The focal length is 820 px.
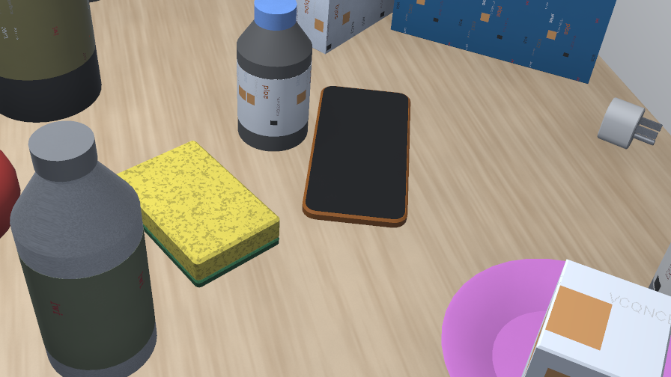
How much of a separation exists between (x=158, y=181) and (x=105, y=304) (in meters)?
0.150

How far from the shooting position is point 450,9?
2.402ft

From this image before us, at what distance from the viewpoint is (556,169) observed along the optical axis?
636 millimetres

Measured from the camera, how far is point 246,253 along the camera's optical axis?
21.10 inches

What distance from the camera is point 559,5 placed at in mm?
690

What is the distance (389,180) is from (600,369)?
0.342 meters

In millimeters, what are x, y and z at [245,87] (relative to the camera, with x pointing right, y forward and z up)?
(-66, 598, 74)

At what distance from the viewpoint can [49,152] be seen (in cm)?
37.8

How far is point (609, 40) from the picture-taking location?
84.1 centimetres

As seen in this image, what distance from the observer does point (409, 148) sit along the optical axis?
0.632 m

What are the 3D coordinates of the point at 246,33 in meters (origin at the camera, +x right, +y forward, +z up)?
(-0.064, 0.585, 0.112)

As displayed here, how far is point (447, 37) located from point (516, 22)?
0.217 feet

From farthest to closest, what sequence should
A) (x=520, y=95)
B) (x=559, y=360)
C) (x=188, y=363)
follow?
1. (x=520, y=95)
2. (x=188, y=363)
3. (x=559, y=360)

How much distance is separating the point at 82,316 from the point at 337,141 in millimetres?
266

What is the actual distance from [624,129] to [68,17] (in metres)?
0.433

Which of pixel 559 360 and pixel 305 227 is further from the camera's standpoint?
pixel 305 227

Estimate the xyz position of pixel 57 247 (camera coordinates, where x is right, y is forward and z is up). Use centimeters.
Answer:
(-13.4, 39.2, -2.8)

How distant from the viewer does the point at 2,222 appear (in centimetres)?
51.0

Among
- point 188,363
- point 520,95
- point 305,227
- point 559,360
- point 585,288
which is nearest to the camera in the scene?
point 559,360

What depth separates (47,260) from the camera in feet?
1.298

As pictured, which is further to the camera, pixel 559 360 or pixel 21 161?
pixel 21 161

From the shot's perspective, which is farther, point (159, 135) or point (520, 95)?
point (520, 95)

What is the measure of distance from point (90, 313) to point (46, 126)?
0.330ft
